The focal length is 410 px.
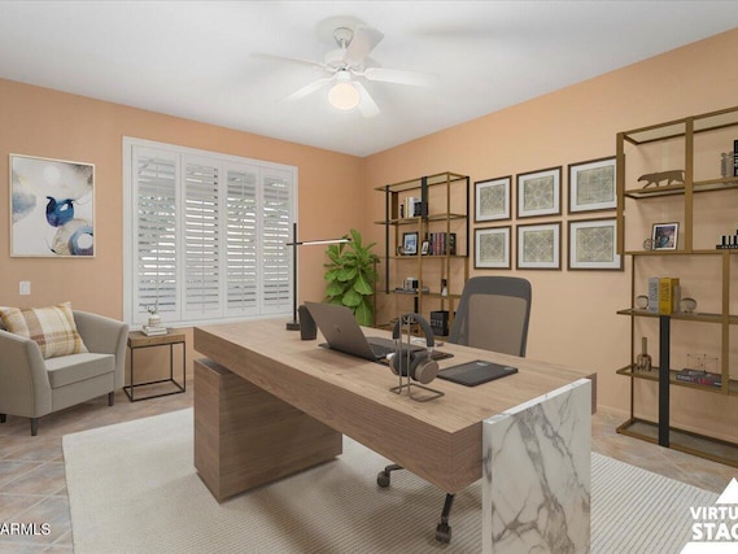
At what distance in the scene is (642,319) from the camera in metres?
3.22

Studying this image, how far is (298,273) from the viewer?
545 centimetres

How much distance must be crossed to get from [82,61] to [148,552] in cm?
348

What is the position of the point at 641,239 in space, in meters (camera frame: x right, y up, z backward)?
(2.15, 0.30, -3.23)

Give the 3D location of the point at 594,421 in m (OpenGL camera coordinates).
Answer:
(1.84, -1.17, -3.33)

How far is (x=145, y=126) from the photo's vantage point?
4.24m

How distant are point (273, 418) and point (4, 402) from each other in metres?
2.37

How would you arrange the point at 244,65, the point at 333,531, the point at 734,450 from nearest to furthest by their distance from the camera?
the point at 333,531 < the point at 734,450 < the point at 244,65

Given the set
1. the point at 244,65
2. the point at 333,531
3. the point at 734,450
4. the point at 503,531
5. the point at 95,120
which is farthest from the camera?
the point at 95,120

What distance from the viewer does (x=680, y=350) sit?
304 cm

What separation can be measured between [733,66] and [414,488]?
347 centimetres

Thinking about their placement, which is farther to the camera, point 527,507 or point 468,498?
point 468,498

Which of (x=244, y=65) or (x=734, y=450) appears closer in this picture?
(x=734, y=450)

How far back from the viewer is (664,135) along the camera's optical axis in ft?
10.0

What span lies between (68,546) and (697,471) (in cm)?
342

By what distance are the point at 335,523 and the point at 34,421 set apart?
8.36 feet

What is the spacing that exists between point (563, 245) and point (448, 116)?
1.82m

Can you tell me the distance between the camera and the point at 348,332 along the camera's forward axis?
160cm

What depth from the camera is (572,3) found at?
2.50m

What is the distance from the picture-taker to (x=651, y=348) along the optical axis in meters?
3.18

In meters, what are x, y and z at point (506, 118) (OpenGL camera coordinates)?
(1.38, 1.59, -4.12)

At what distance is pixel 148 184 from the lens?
426 centimetres
